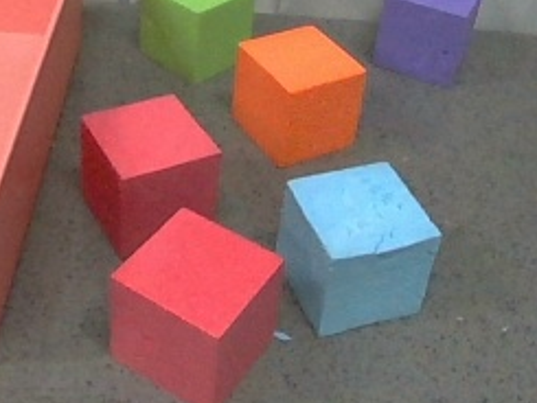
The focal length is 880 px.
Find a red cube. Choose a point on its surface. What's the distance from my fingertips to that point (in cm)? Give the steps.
Where the fingertips would meet: pixel (263, 280), depth ≈ 10.2 cm
Red cube: pixel (196, 296), depth ≈ 39.1 cm
Forward = object depth − fingertip depth = 39.1 − 10.2 = 28.9 cm
Right of the fingertips ≈ -0.5 cm
Down from the fingertips ≈ 6.8 cm
Distance = √(forward² + right² + down²) = √(28.9² + (-0.5)² + 6.8²) = 29.7 cm
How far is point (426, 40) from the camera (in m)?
0.647
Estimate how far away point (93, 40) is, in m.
0.685
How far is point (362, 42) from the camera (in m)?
0.707
